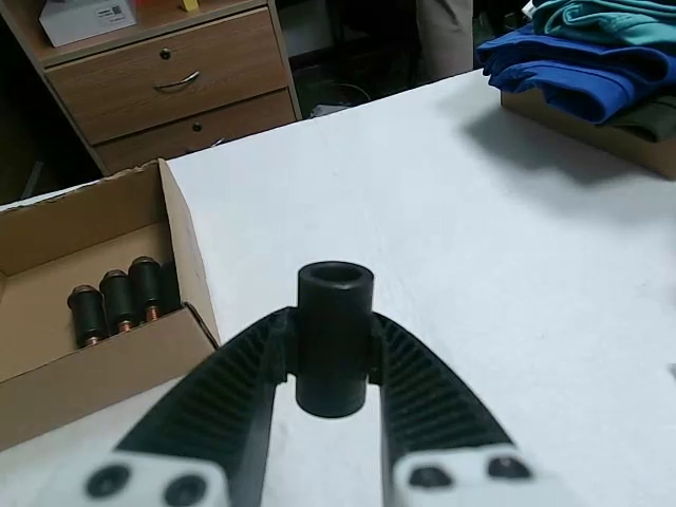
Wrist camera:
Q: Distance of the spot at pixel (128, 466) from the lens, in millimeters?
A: 75mm
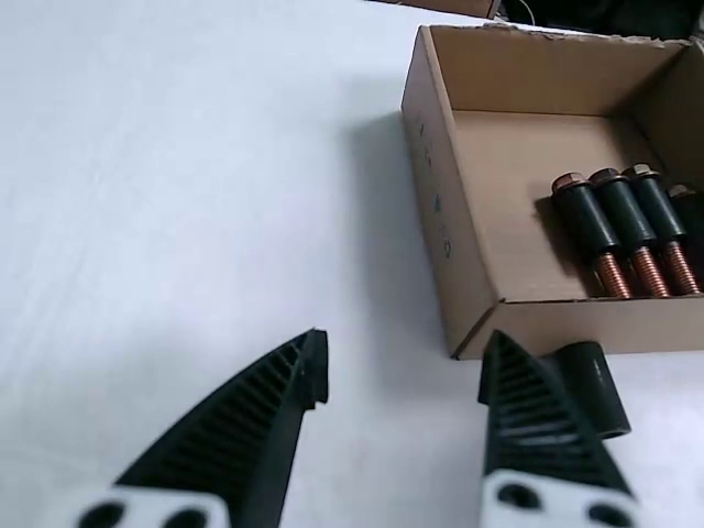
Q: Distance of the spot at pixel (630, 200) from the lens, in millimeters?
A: 233mm
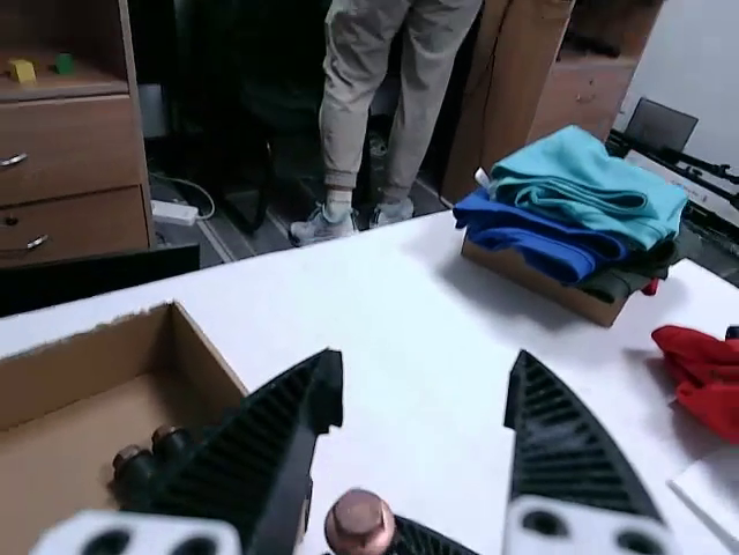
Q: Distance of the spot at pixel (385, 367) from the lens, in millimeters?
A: 366mm
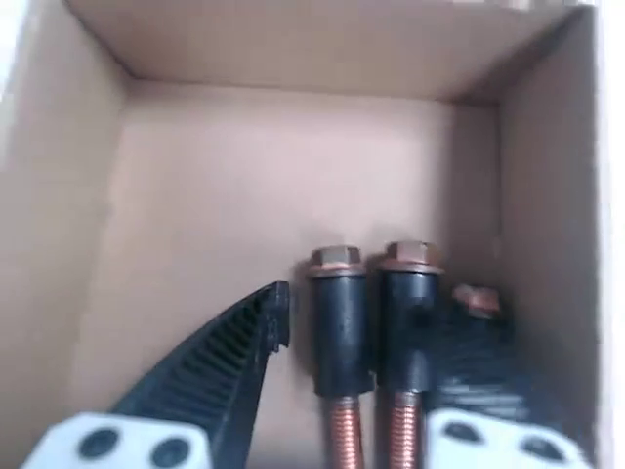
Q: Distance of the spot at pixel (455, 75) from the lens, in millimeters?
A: 147mm
